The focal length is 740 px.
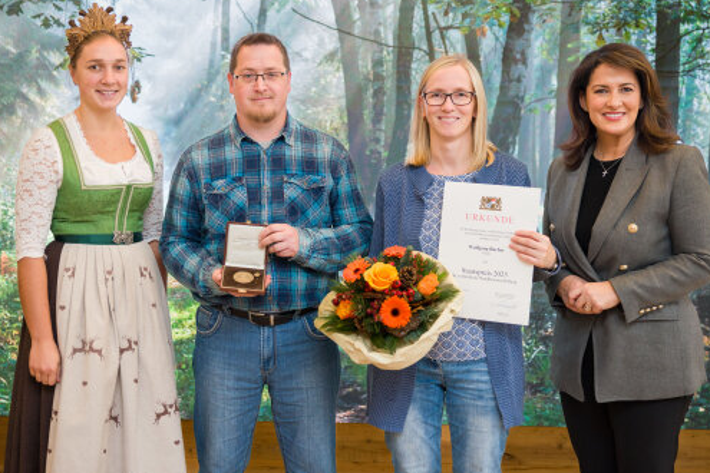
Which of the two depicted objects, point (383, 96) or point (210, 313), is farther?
point (383, 96)

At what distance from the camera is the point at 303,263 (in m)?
2.07

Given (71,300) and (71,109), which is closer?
(71,300)

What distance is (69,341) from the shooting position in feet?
6.62

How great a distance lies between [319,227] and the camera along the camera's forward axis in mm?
2179

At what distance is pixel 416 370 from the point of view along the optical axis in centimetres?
192

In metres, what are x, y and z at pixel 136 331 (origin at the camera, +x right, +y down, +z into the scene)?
(-0.61, 0.27, 2.09)

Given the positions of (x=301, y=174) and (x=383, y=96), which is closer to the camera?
(x=301, y=174)

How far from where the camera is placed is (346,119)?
4.11m

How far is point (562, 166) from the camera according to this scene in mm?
2090

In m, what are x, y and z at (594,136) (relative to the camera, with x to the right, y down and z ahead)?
(0.67, -0.28, 2.08)

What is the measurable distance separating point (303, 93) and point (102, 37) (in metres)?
2.01

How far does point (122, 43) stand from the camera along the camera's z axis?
217 centimetres

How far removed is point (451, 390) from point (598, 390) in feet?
1.22

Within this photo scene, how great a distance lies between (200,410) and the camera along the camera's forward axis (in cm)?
214

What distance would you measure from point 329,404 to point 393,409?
0.34 meters

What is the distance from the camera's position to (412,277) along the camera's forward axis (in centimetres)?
170

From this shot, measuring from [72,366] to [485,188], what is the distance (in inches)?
47.3

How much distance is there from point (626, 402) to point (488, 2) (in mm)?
2656

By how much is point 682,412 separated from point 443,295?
0.72 m

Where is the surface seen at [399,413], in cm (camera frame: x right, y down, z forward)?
(11, 45, 189)
